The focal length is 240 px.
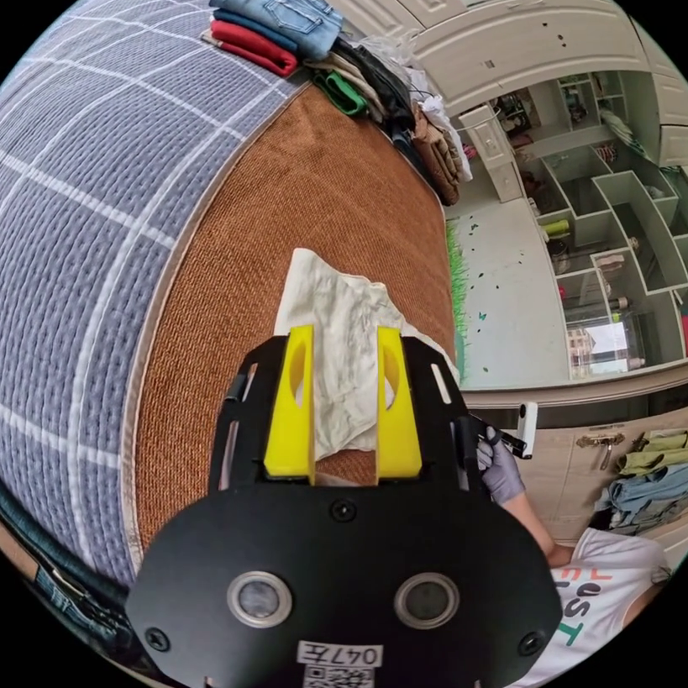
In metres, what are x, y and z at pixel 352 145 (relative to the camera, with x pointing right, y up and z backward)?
(0.024, 0.587, -0.550)

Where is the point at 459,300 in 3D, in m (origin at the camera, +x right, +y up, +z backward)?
(1.197, 0.441, -2.235)

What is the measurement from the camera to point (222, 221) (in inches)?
11.56

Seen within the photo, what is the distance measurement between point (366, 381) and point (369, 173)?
1.961 feet

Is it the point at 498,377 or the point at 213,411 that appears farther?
the point at 498,377

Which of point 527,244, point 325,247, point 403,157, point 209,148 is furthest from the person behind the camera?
point 527,244

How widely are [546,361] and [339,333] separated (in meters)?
2.031

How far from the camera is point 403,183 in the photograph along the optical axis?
29.60 inches

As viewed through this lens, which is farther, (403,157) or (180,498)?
(403,157)

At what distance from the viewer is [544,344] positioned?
1556mm

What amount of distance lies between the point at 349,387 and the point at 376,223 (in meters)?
0.441

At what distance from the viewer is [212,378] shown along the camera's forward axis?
0.270 meters

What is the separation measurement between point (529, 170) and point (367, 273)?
318.6 centimetres

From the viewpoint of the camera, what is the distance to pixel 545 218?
1670mm

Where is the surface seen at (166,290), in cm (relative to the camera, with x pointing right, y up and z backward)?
(-21.5, 6.2, -23.4)

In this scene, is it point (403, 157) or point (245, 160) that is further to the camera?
point (403, 157)

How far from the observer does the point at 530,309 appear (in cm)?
169.3

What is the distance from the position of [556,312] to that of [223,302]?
2332 mm

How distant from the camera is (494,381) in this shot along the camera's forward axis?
1.841 metres

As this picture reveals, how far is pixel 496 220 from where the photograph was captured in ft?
6.692

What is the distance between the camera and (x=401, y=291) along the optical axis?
61.5cm

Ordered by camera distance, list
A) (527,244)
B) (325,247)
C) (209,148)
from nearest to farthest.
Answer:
(209,148)
(325,247)
(527,244)

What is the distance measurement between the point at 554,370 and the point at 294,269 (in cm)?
213.4
